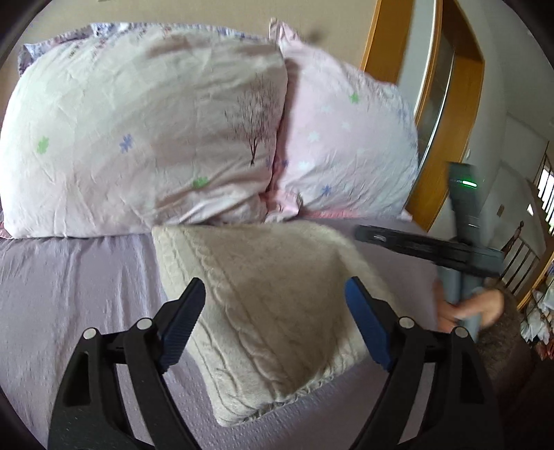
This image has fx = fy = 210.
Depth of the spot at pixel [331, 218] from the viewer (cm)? Approximately 46.1 centimetres
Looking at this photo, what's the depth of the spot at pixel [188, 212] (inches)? Approximately 11.2 inches
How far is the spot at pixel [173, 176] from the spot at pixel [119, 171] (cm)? Approximately 7.2 centimetres
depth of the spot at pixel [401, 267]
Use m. Approximately 0.369 metres
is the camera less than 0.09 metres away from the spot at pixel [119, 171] Nope
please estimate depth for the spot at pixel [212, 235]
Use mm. Approximately 215 millimetres
